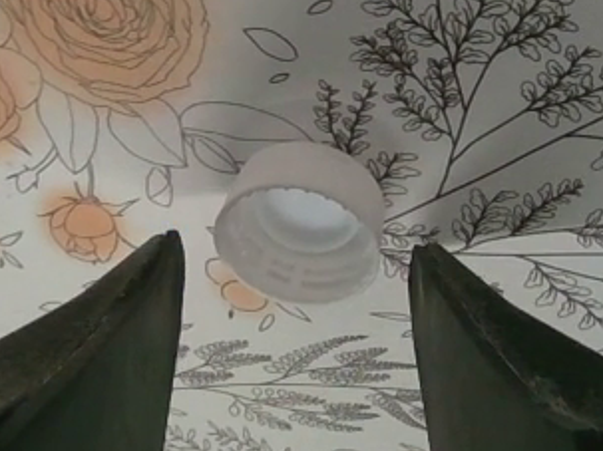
* **the white cap seen at (297, 227) distance from viewpoint (inches):** 6
